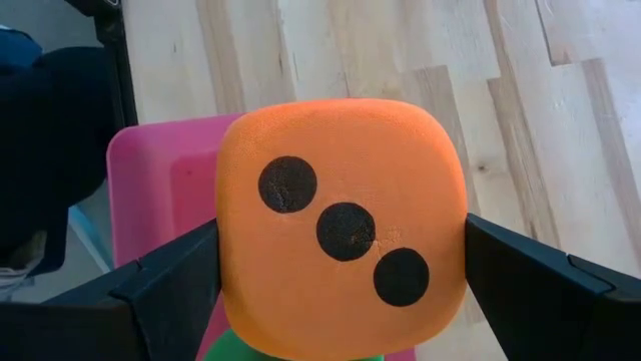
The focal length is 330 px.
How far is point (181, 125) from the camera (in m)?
0.220
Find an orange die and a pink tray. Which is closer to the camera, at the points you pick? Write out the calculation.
Orange die: pixel (341, 226), depth ≈ 9.5 cm
Pink tray: pixel (164, 186), depth ≈ 27.1 cm
Depths: 9.5 < 27.1
Closer: orange die
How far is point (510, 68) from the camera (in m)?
0.278
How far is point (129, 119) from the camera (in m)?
0.287
